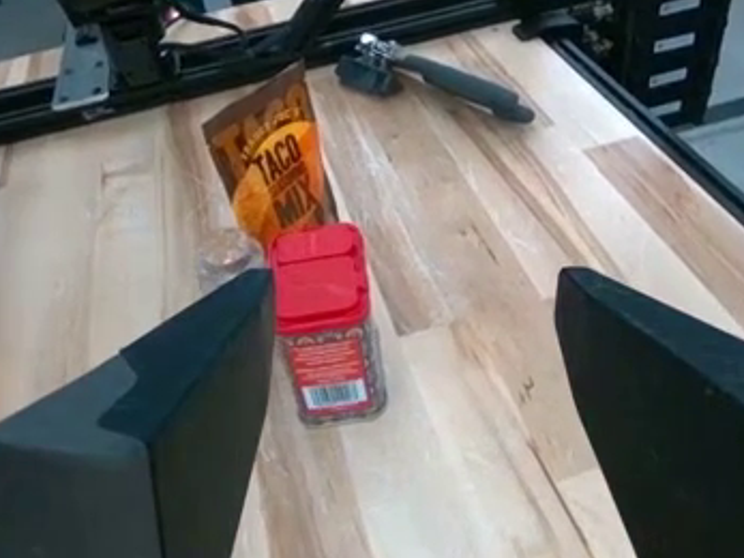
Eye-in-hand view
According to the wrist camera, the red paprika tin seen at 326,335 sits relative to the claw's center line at 12 centimeters down.
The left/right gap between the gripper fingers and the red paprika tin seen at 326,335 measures 3 centimeters left.
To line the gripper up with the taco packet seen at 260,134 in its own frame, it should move 7 centimeters left and 5 centimeters down.
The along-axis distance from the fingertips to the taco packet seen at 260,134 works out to 26 centimeters.
